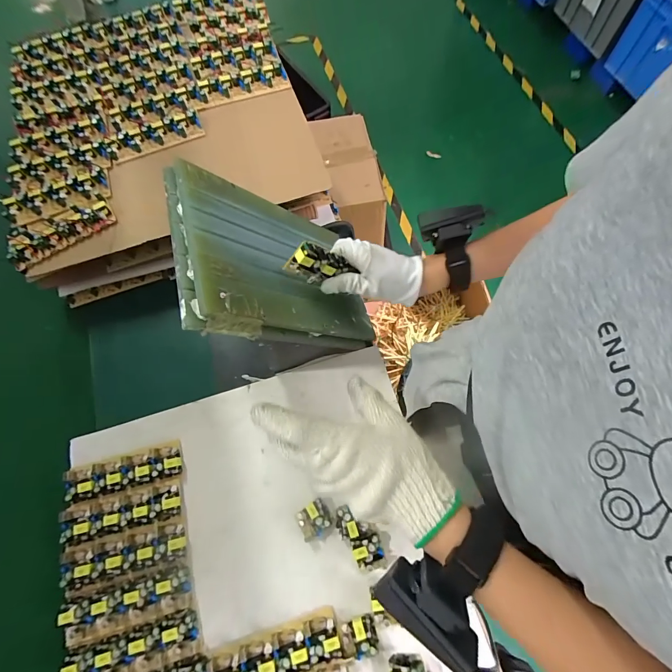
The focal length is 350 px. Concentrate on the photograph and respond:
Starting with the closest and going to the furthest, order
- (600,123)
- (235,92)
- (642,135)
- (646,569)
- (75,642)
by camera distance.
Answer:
(646,569) < (642,135) < (75,642) < (235,92) < (600,123)

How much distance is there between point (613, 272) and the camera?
0.173m

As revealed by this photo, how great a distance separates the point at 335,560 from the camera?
0.396m

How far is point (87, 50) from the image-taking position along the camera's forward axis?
0.587 metres

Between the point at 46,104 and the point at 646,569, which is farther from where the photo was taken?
the point at 46,104

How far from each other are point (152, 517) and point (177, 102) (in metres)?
0.584

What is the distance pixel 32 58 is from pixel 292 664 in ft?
3.092

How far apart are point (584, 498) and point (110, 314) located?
1.936ft

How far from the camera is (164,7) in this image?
61.0 centimetres

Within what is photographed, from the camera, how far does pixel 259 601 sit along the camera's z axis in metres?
0.388

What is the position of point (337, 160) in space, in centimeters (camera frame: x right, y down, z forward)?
(0.4, -48.8, 97.5)

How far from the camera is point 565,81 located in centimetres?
165.3

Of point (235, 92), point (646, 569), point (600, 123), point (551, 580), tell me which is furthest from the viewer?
point (600, 123)

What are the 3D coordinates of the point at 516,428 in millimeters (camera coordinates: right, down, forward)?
(111, 56, 215)

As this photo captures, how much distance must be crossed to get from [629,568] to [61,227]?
623mm

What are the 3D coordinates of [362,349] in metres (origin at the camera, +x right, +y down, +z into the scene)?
(0.035, 0.019, 0.470)

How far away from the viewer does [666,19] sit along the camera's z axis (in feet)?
4.096

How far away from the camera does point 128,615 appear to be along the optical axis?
0.379 metres

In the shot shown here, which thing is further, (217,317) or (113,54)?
(113,54)

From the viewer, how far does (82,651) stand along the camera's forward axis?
0.366m

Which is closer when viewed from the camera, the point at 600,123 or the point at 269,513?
the point at 269,513

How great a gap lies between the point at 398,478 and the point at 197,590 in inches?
11.82

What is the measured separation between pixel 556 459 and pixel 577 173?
22.1 centimetres
